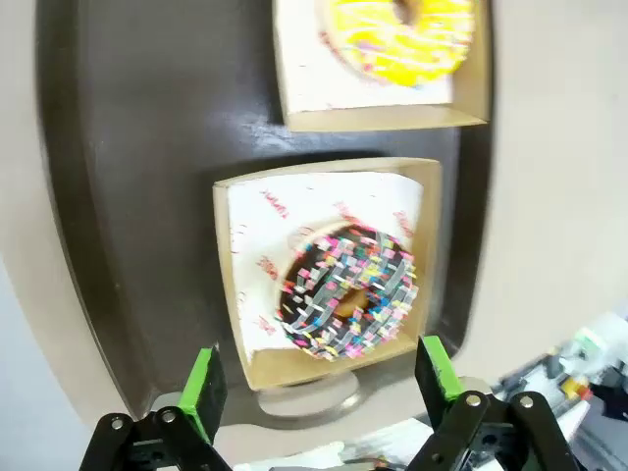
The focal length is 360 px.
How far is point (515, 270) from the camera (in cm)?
32.0
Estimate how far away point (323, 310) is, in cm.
21.5
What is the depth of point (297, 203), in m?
0.219
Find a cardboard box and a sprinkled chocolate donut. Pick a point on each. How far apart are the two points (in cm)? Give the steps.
Cardboard box: pixel (273, 368), depth: about 24.2 cm
Sprinkled chocolate donut: pixel (349, 289), depth: about 21.7 cm
Gap across the image: about 8.0 cm
Depth gap = 24.2 - 21.7 = 2.5 cm
Distance = sqrt(gap across the image^2 + depth gap^2) = sqrt(8.0^2 + 2.5^2) = 8.4 cm
